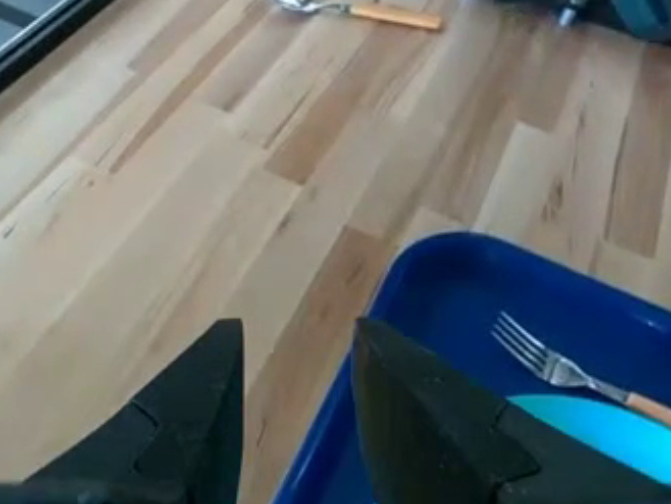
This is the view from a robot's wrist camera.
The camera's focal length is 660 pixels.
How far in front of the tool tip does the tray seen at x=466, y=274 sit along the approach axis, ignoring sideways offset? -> approx. 353 millimetres
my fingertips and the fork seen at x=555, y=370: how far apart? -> approx. 395 millimetres
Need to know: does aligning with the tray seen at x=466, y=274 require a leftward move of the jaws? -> no
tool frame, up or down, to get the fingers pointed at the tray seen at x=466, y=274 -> down
